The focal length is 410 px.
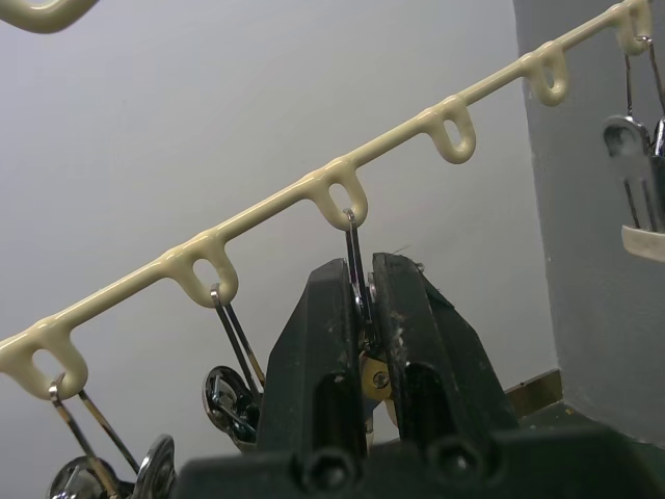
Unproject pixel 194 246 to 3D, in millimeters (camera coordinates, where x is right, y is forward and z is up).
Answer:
(-41, 120, 0)

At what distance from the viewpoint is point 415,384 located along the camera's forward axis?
0.065 m

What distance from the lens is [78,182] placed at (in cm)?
57.6

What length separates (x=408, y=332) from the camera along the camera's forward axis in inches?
2.79

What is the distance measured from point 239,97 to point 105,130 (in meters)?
0.194

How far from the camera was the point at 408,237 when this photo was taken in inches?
29.91

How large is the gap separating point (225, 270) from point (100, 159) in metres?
0.558

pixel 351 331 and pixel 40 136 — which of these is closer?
pixel 351 331

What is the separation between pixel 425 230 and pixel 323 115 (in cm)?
28.4

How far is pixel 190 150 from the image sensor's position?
603 millimetres

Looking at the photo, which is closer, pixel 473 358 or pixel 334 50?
pixel 473 358

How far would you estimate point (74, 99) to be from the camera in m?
0.551

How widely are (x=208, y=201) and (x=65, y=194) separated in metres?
0.197

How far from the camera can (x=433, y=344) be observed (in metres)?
0.069

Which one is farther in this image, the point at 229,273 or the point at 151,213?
the point at 151,213

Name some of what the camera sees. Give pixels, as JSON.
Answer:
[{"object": "clip", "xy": [355, 272]}]

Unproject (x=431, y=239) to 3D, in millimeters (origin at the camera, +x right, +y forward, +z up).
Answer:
(185, 773, 15)

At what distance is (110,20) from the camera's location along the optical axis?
54.0 centimetres
